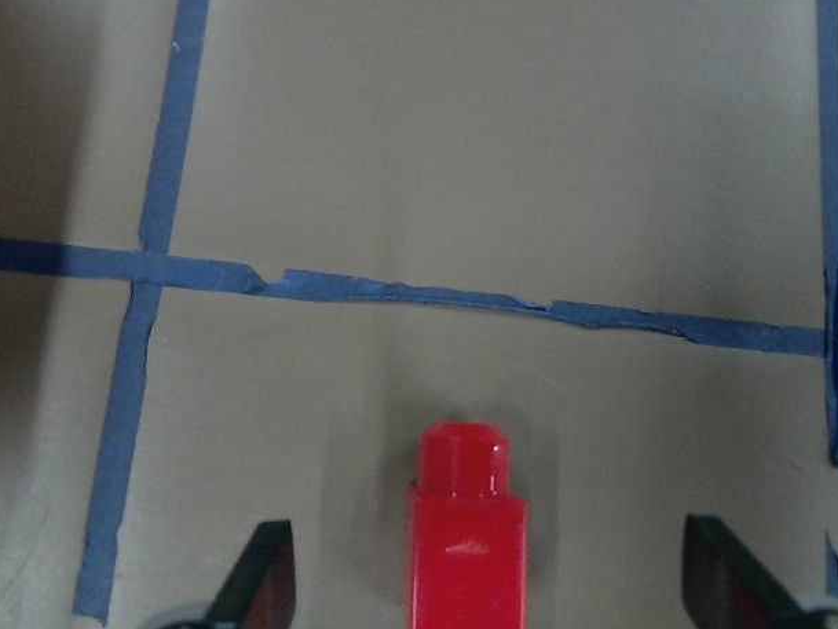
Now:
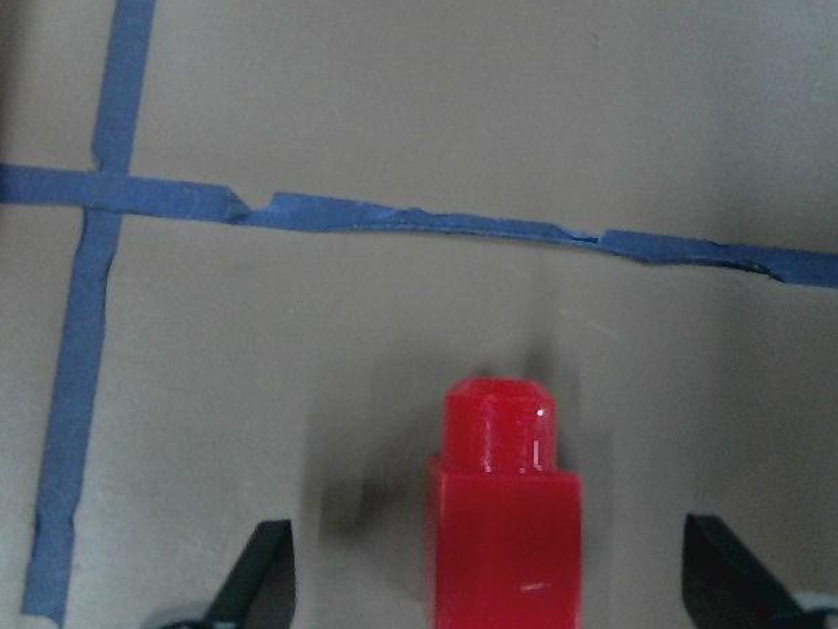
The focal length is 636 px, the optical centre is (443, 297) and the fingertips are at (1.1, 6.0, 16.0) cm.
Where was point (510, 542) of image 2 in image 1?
[472, 553]
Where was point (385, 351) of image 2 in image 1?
[373, 399]
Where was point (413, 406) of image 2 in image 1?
[395, 444]
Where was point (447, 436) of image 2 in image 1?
[422, 468]
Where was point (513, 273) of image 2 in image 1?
[478, 335]
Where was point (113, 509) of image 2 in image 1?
[149, 528]
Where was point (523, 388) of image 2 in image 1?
[483, 430]
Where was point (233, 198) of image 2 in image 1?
[252, 274]
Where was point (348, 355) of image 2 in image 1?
[343, 402]
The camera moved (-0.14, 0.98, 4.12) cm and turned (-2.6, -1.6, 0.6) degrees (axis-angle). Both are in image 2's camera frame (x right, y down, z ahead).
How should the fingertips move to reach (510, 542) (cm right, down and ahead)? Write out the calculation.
In image 1: (472, 553)
Lens distortion: small
With the camera's turn undone = (472, 553) rotated by (2.6, 1.6, -0.6) degrees = (492, 520)
Parallax in y = 520 - 542 = -22 px
Pixels from centre = 520 - 297 = 223 px
Depth = (focal length × move down - pixels from centre × move ahead) / parallax = (636 × 0.98 - 223 × 4.12) / (-22) = (623.28 - 918.76) / (-22) = -295.48 / (-22) = 13.4 cm
Right of the camera = (x - centre x) × depth / focal length = (510 - 443) × 13.4 / 636 = 1.4 cm
Down from the camera = (y - centre y) × depth / focal length = (542 - 297) × 13.4 / 636 = 5.2 cm
Offset = (right, down, depth) - fingertips = (1.4, 5.2, 13.4) - (1.1, 6.0, 16.0) = (0.3, -0.8, -2.6) cm
If I closed now, would that point be between the fingertips? maybe
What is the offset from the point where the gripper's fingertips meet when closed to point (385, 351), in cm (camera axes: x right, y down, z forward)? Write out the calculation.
In image 1: (373, 399)
Lens distortion: small
With the camera's turn undone = (373, 399) rotated by (2.6, 1.6, -0.6) degrees = (392, 370)
Parallax in y = 370 - 351 = 19 px
Pixels from centre = 370 - 297 = 73 px
Depth = (focal length × move down - pixels from centre × move ahead) / parallax = (636 × 0.98 - 73 × 4.12) / 19 = (623.28 - 300.76) / 19 = 322.52 / 19 = 17.0 cm
Right of the camera = (x - centre x) × depth / focal length = (385 - 443) × 17.0 / 636 = -1.6 cm
Down from the camera = (y - centre y) × depth / focal length = (351 - 297) × 17.0 / 636 = 1.4 cm
Offset = (right, down, depth) - fingertips = (-1.6, 1.4, 17.0) - (1.1, 6.0, 16.0) = (-2.7, -4.6, 1.0) cm
If I closed now, would that point be between the fingertips? no
